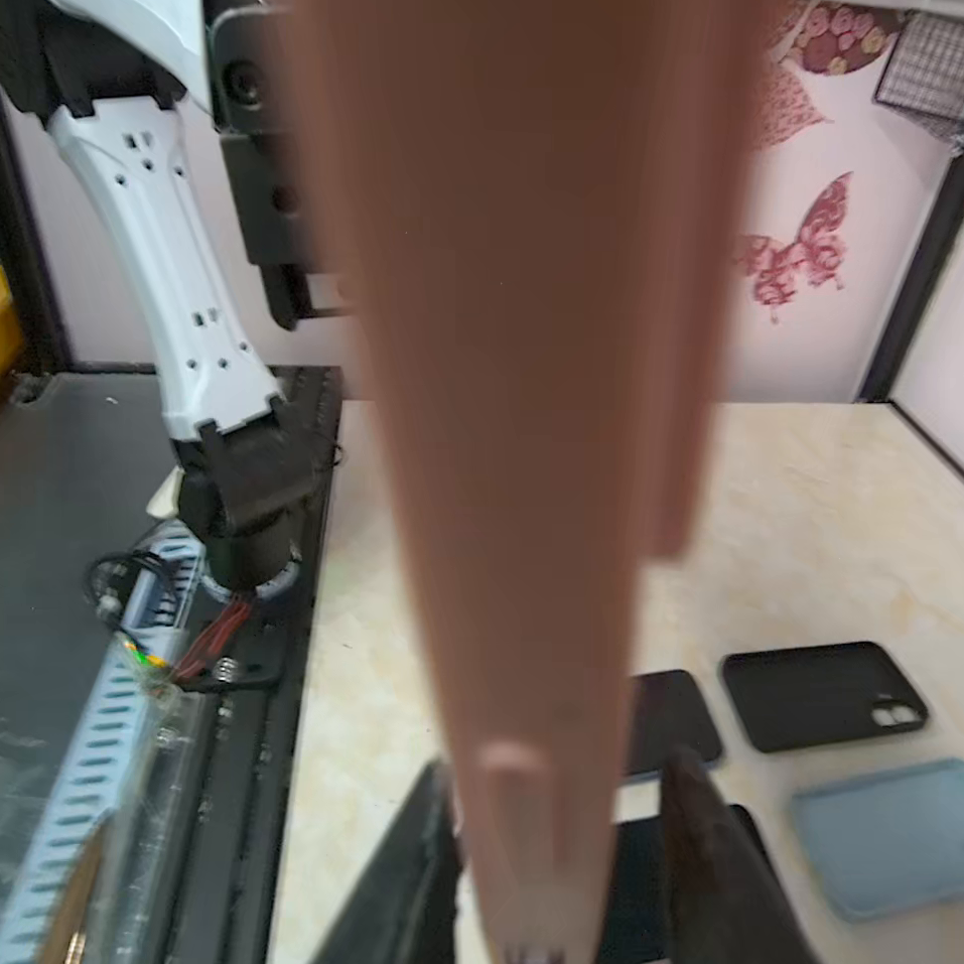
To place the black case at (809, 696) at the horizontal centre of the image, should we move it left or right?
a. right
b. left
-> b
From the black case at (809, 696), in which camera directions and by how much does the blue case at (910, 839) lie? Left/right, up/down, forward/back please.
a. 39 mm right, 58 mm up, 72 mm back
b. 39 mm right, 58 mm down, 72 mm back
c. 39 mm left, 58 mm up, 72 mm back
d. 39 mm left, 58 mm down, 72 mm back
-> b
is the black case at (809, 696) too wide for a gripper opening of 56 mm?
a. No
b. Yes
-> b
